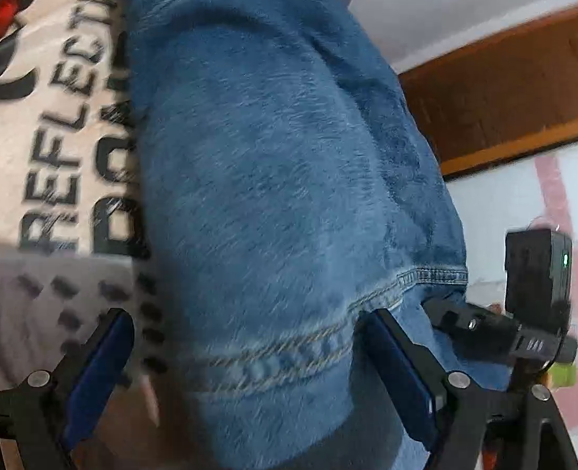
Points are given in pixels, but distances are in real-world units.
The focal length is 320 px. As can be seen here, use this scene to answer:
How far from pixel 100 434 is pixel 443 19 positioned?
7.127 ft

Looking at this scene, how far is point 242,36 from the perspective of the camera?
0.343ft

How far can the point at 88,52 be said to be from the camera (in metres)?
0.119

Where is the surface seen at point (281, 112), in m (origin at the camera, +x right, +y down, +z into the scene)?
(-0.002, -0.041, 0.103)

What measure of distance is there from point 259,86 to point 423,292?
0.546 ft

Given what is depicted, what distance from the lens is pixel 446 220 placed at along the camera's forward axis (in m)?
0.200

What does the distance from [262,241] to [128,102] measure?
4.00 inches

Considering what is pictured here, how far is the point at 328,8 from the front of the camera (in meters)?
0.120

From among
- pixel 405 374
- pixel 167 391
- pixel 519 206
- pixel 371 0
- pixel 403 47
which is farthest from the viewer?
pixel 403 47

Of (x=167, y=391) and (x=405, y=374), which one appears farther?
(x=167, y=391)

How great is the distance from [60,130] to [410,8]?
1.945 meters

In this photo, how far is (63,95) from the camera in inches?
4.28

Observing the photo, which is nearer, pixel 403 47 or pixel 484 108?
pixel 484 108

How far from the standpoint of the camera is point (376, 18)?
149.8 centimetres

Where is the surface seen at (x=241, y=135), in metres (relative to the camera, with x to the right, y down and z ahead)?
(-0.015, -0.031, 0.097)

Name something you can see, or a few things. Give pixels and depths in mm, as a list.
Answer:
- folded blue denim garment [279, 181]: 97 mm

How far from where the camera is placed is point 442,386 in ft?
0.237

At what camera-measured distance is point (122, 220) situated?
0.378 ft
